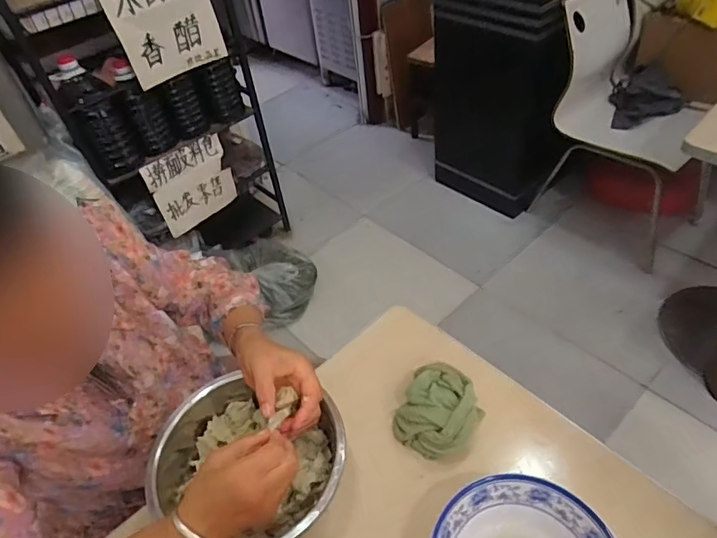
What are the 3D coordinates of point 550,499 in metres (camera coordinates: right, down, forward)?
(0.217, 0.261, 0.577)

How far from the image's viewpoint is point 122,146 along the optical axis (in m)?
1.536

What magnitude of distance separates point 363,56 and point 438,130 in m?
0.538

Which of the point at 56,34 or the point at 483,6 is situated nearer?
the point at 56,34

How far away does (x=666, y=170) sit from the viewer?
150.1 centimetres

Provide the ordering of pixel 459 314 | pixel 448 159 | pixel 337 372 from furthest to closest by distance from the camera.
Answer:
pixel 448 159, pixel 459 314, pixel 337 372

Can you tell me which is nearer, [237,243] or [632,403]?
[632,403]

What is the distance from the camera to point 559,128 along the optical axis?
5.410 ft

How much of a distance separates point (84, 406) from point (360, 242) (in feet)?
5.445

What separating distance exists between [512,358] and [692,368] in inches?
21.09

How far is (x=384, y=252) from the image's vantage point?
230.7 centimetres

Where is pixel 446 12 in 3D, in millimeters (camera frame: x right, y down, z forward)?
(288, -837, 1666)

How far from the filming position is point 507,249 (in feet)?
5.757

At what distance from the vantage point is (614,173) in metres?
1.601

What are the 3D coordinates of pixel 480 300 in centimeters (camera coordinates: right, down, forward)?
(44.0, 11.2, 183.7)

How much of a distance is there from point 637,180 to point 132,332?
145.2 centimetres

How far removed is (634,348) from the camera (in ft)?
5.202

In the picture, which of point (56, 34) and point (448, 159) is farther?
point (448, 159)

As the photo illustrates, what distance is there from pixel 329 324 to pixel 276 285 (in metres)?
0.656

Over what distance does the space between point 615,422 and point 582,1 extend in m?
1.259

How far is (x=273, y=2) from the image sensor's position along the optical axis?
103.08 inches

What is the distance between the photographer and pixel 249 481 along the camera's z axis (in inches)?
19.60

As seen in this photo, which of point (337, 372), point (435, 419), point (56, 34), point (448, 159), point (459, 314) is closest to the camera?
point (435, 419)
